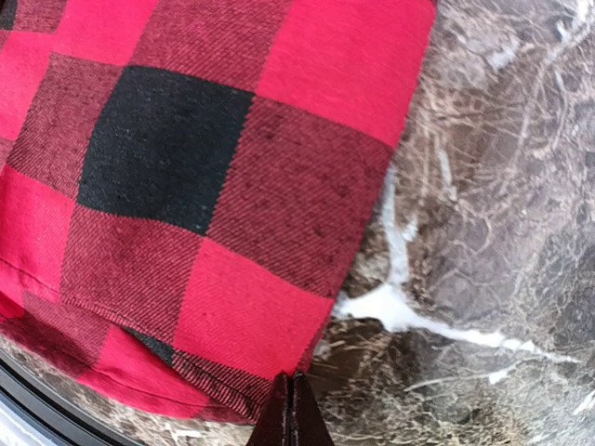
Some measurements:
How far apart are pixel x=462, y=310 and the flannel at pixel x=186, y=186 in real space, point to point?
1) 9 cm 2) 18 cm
1
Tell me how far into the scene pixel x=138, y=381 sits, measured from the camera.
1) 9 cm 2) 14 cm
1
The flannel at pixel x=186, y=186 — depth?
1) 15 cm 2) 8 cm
2
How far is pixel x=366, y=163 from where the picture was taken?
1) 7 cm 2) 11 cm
1
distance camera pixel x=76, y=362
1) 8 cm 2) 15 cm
1
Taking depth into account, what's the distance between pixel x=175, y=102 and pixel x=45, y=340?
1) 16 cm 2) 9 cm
2
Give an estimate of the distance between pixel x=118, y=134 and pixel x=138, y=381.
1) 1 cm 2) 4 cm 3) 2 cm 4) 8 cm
4
